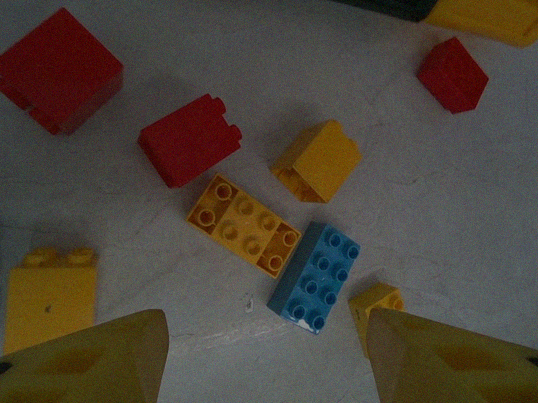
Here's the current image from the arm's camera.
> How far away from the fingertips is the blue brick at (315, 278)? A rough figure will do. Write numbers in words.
Twelve centimetres.
